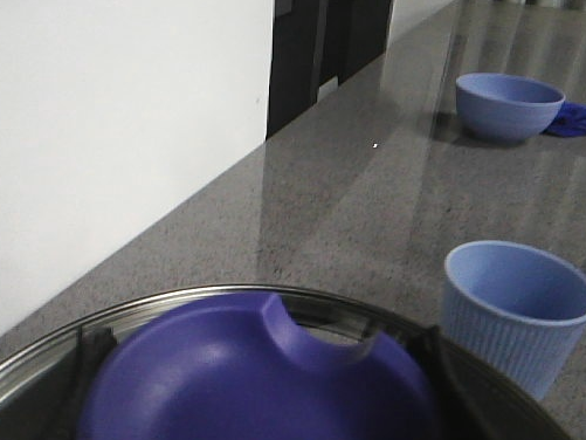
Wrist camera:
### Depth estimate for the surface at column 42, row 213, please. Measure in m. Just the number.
0.410

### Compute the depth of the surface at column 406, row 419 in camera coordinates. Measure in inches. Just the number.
3.5

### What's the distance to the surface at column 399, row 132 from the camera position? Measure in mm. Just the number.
849

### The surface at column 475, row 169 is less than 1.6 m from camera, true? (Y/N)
Y.

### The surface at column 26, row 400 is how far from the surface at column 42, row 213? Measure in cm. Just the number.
36.1

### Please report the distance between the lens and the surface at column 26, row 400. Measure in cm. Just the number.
8.0

